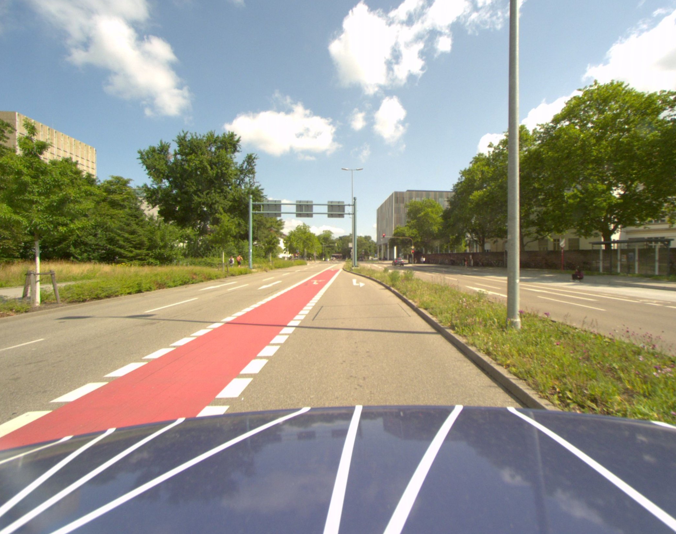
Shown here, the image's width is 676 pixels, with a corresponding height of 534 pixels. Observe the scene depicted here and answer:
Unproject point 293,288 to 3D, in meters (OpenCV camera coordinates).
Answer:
(-2.31, 1.15, 16.37)

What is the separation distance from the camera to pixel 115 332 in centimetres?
759

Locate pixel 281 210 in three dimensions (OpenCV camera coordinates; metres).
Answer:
(-5.69, -5.83, 31.01)

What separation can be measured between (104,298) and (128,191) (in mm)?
29811

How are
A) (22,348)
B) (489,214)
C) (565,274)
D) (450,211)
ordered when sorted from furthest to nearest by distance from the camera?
(450,211), (489,214), (565,274), (22,348)

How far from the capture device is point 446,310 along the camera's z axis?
7.31 meters

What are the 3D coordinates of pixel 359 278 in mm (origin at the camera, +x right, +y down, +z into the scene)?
(1662, 815, 21406)

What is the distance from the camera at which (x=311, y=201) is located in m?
31.0

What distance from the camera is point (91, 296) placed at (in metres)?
12.4

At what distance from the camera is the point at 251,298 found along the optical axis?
13.1m

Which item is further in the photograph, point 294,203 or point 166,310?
point 294,203

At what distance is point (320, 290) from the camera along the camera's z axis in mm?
15012

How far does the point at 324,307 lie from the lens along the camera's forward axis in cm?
1000

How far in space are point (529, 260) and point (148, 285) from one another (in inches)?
1542

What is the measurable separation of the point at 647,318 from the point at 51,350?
14.1 metres

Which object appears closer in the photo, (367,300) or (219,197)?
(367,300)

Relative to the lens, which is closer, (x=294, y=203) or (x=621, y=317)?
(x=621, y=317)

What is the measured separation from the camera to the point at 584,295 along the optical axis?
488 inches

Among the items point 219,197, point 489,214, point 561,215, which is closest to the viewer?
point 561,215

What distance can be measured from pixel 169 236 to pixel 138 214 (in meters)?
3.55

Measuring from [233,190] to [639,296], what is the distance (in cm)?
4192

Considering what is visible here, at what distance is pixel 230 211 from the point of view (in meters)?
41.2

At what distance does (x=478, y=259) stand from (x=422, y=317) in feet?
142
